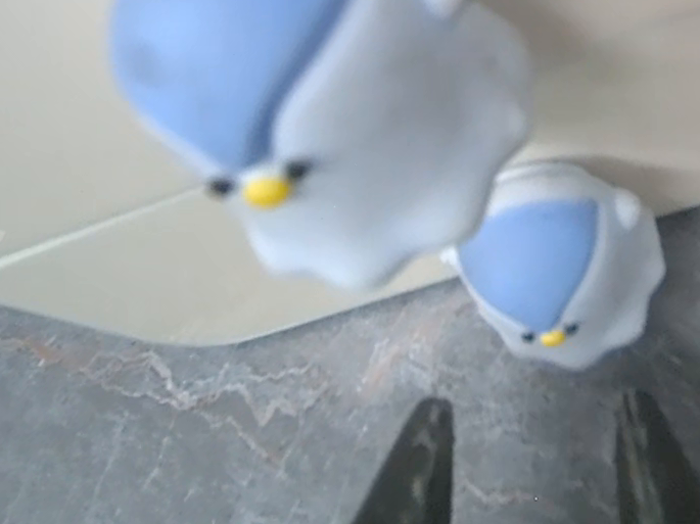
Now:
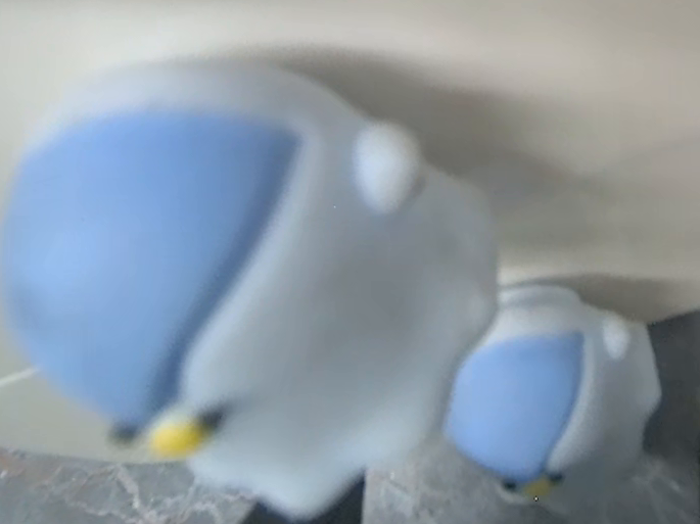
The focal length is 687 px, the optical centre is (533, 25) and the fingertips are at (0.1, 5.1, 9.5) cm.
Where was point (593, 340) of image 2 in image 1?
[606, 209]
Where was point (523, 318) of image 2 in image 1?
[543, 185]
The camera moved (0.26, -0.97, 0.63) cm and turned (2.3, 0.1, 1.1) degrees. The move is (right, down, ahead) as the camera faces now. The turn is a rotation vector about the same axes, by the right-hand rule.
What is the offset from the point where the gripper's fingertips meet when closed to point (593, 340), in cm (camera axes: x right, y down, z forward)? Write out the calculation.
Same point in image 1: (606, 209)
Lens distortion: small, but non-square pixels can throw off triangulation
Depth ~ 8.5 cm
Right of the camera ~ 0.7 cm
Down from the camera ~ 3.7 cm
From the fingertips = (right, down, depth) - fingertips = (0.7, 3.7, 8.5) - (0.1, 5.1, 9.5) = (0.6, -1.4, -1.0) cm
Between the fingers? maybe
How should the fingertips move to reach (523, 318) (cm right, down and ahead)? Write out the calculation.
Same point in image 1: (543, 185)
Lens distortion: small, but non-square pixels can throw off triangulation
Depth ~ 8.2 cm
Right of the camera ~ -0.1 cm
Down from the camera ~ 3.3 cm
From the fingertips = (right, down, depth) - fingertips = (-0.1, 3.3, 8.2) - (0.1, 5.1, 9.5) = (-0.2, -1.8, -1.3) cm
Between the fingers? no
